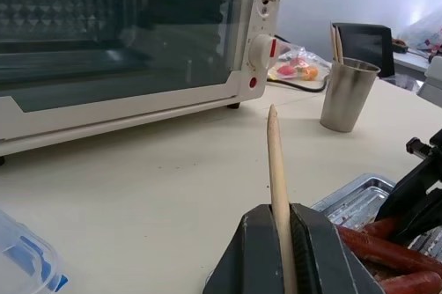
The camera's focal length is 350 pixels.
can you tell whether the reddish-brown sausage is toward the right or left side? right
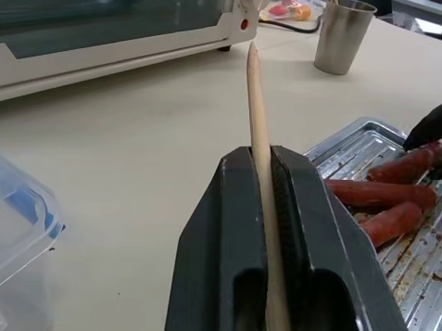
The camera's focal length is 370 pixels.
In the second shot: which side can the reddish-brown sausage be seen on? right
